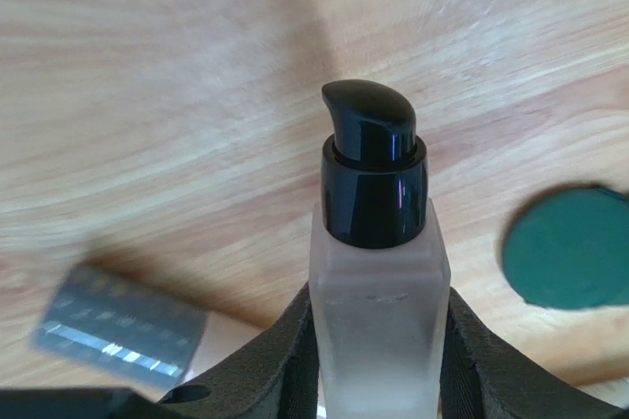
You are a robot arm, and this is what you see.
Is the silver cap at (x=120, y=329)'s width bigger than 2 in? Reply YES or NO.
NO
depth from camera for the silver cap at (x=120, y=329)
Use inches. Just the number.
7
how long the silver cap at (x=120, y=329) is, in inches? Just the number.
2
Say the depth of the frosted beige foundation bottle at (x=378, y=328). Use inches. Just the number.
5
